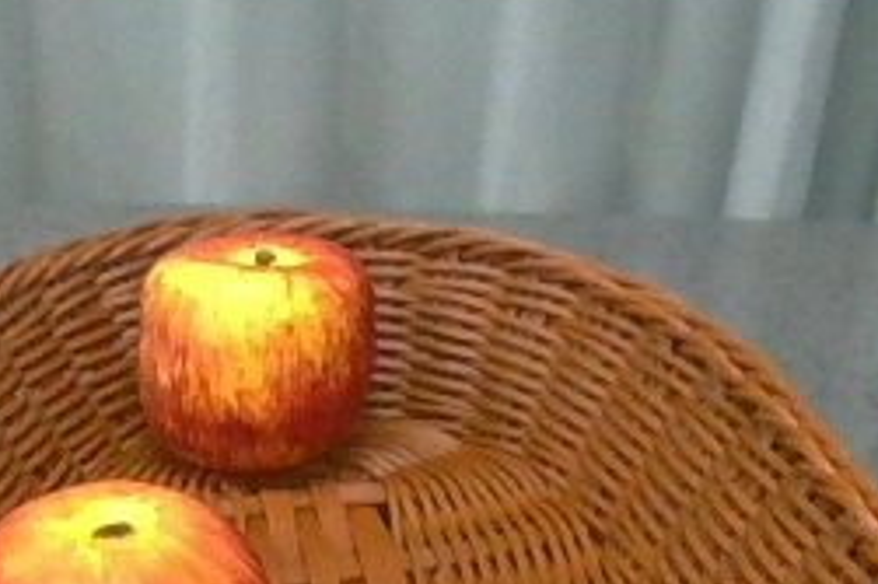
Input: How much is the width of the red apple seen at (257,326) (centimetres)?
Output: 6.6 centimetres.
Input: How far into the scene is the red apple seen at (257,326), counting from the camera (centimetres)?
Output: 37.7 centimetres.
